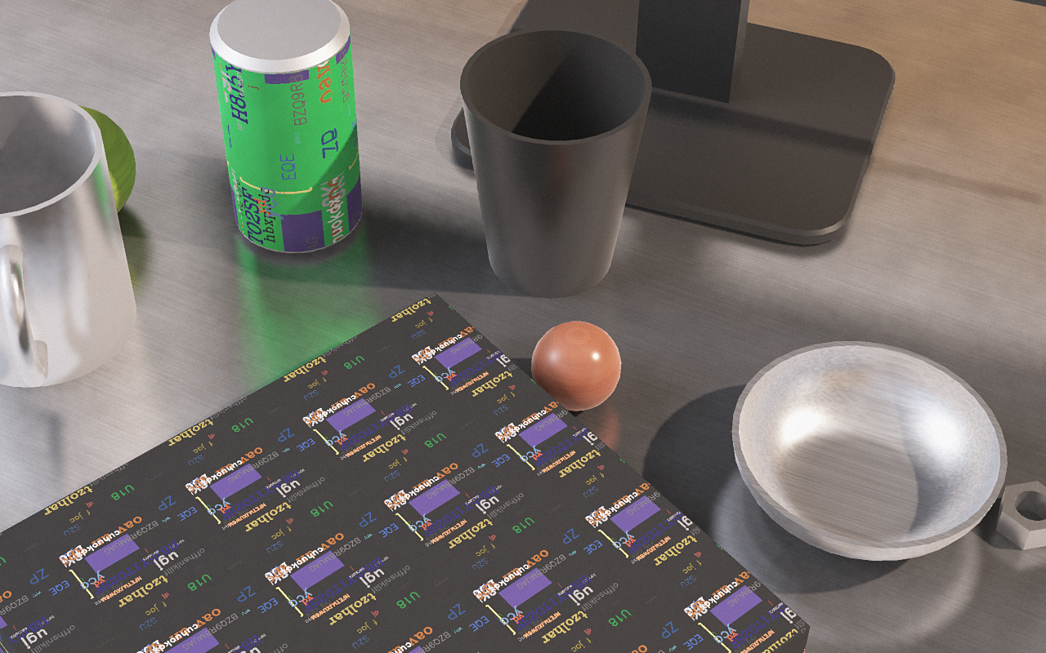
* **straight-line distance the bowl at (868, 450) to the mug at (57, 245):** 0.38 metres.
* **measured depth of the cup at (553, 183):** 0.81 metres.
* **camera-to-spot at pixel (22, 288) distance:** 0.75 metres.
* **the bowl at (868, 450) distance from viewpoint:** 0.80 metres.
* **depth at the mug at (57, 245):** 0.77 metres.
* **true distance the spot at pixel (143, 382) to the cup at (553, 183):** 0.22 metres.
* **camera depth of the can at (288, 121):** 0.83 metres.
